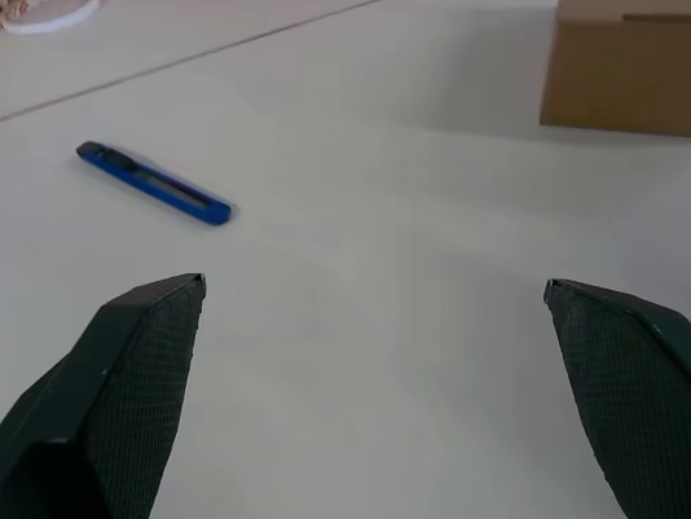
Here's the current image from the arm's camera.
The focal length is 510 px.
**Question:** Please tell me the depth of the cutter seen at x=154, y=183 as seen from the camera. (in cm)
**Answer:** The camera is 26.9 cm from the cutter seen at x=154, y=183.

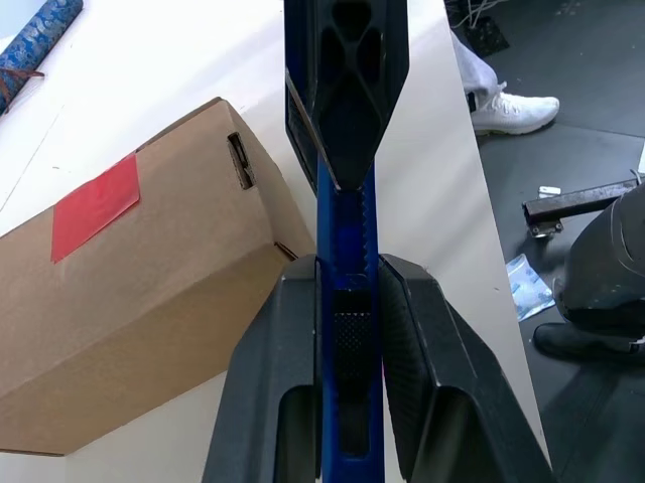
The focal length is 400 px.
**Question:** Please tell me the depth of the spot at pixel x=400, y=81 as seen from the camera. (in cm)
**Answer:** The camera is 8.5 cm from the spot at pixel x=400, y=81.

